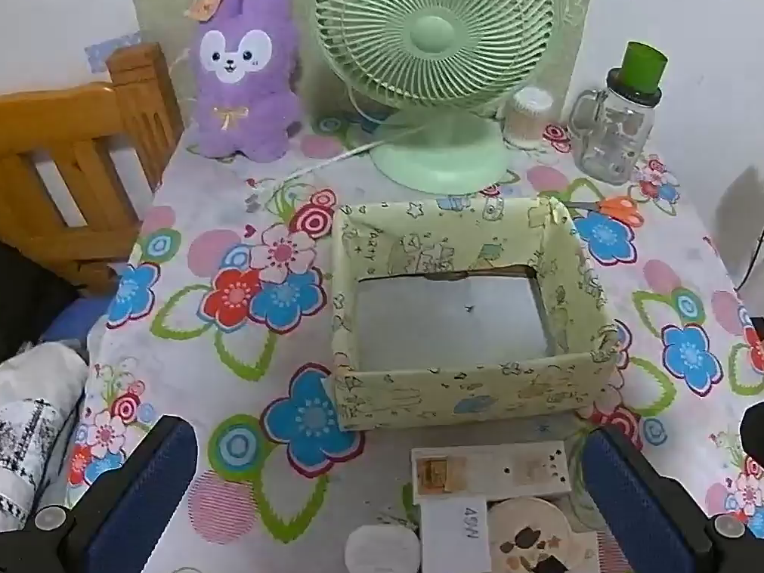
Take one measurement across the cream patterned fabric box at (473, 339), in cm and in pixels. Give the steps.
Actual size ≈ 17.8 cm
Opposite edges: (461, 196), (481, 420)
Size in the image = √((481 - 461)² + (420 - 196)²) = 225 px
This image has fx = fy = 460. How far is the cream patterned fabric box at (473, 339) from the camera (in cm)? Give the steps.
Depth = focal length · actual size / size in the image = 460 · 17.8 / 225 = 36.4 cm
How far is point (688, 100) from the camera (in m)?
0.60
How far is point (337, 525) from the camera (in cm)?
30.8
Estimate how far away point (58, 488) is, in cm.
43.9
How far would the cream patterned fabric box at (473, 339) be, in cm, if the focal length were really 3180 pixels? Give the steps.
Depth = focal length · actual size / size in the image = 3180 · 17.8 / 225 = 251.6 cm
